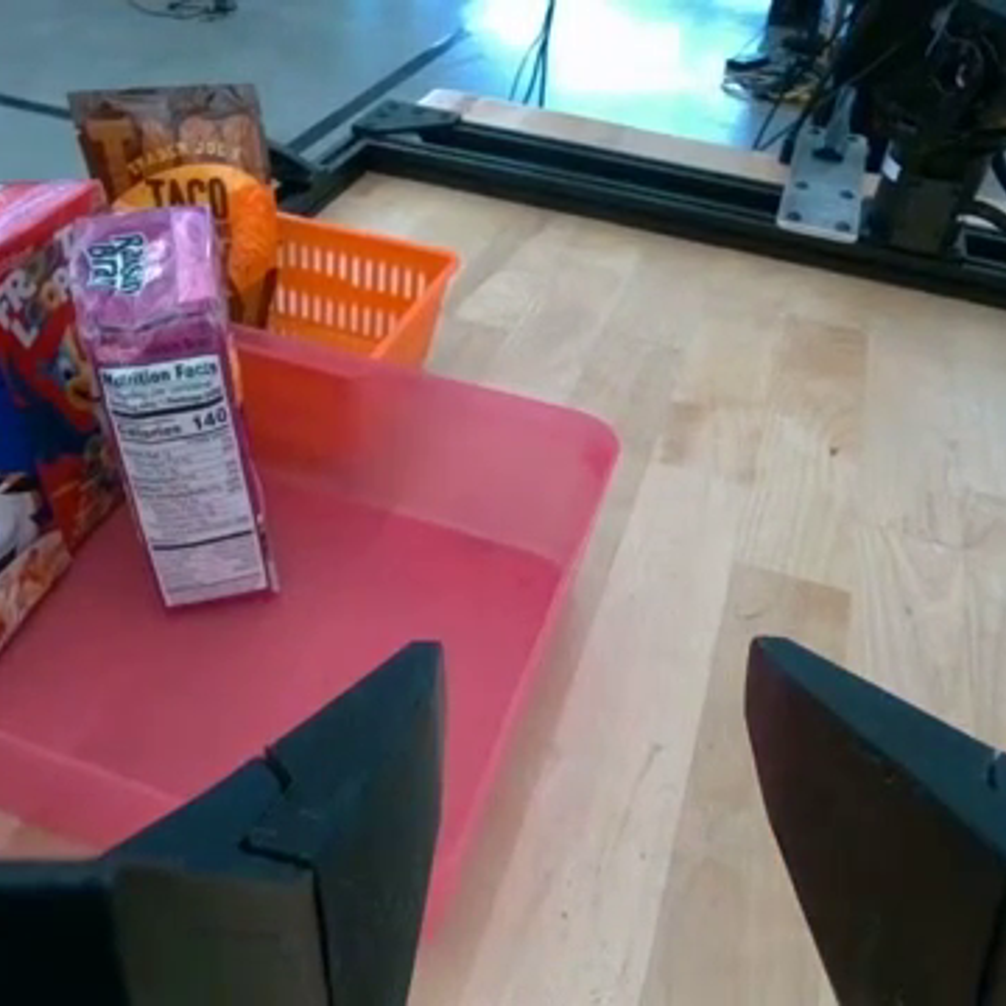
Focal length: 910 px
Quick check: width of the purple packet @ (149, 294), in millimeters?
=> Around 36 mm.
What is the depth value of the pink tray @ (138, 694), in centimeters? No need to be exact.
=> Around 30 cm.
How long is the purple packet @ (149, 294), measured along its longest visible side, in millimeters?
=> Around 127 mm.
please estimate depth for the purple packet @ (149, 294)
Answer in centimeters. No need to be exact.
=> Around 25 cm.
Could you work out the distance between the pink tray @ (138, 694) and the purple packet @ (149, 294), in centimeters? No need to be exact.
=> Around 13 cm.
